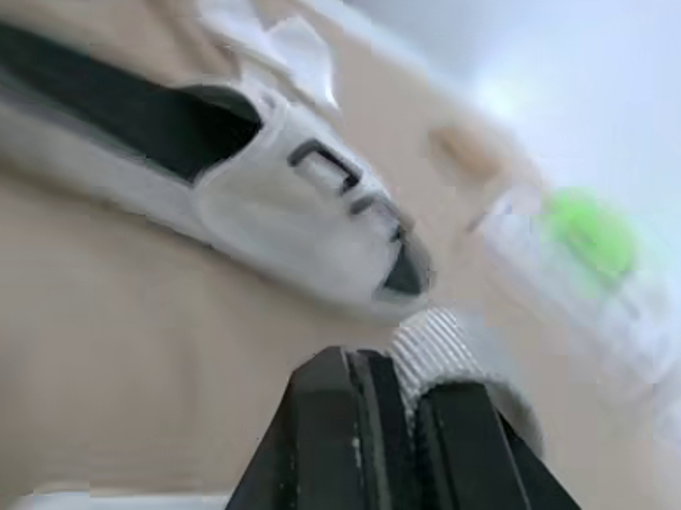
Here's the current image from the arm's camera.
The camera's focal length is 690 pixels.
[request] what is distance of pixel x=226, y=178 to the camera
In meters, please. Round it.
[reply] I'd estimate 0.27 meters.
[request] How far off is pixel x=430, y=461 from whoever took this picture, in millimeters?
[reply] 66 millimeters from the camera.
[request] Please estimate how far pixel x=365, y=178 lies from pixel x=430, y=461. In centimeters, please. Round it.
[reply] Close to 22 centimeters.
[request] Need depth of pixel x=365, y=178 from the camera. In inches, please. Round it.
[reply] It's roughly 11 inches from the lens.
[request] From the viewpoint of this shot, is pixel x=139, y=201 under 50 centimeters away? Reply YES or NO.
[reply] YES
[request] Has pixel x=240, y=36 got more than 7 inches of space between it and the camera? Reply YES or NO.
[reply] YES
